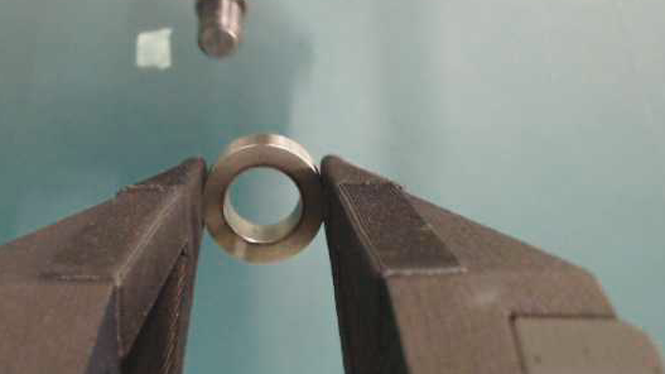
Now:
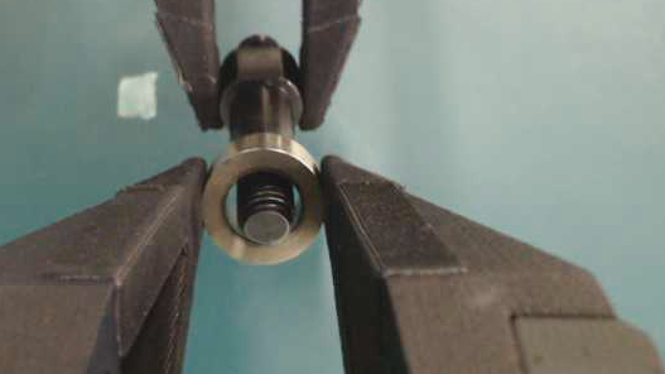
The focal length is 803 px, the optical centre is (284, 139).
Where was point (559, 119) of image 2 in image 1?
[508, 45]
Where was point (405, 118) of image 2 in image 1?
[370, 42]
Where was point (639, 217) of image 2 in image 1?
[575, 129]
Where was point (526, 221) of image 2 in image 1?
[475, 130]
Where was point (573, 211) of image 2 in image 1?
[517, 123]
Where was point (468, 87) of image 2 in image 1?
[427, 17]
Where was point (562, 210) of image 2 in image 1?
[507, 121]
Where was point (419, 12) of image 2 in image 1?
out of view
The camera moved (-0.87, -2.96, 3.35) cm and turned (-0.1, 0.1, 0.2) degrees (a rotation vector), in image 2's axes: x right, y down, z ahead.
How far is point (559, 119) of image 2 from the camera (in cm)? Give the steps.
Match in image 1: (508, 45)
Lens distortion: small
Without the rotation = (508, 45) rotated by (0.1, -0.1, -0.2) degrees = (506, 43)
Parallax in y = 43 - 119 = -76 px
Pixels from centre = 43 - 139 = -96 px
Depth = (focal length * move down - pixels from centre * move ahead) / parallax = (803 * (-2.96) - (-96) * 3.35) / (-76) = (-2376.88 - (-321.6)) / (-76) = -2055.28 / (-76) = 27.0 cm
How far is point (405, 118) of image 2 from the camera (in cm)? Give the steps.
Match in image 1: (370, 42)
Lens distortion: small
Without the rotation = (370, 42) rotated by (0.1, -0.1, -0.2) degrees = (368, 40)
Parallax in y = 40 - 118 = -78 px
Pixels from centre = 40 - 139 = -99 px
Depth = (focal length * move down - pixels from centre * move ahead) / parallax = (803 * (-2.96) - (-99) * 3.35) / (-78) = (-2376.88 - (-331.65)) / (-78) = -2045.23 / (-78) = 26.2 cm
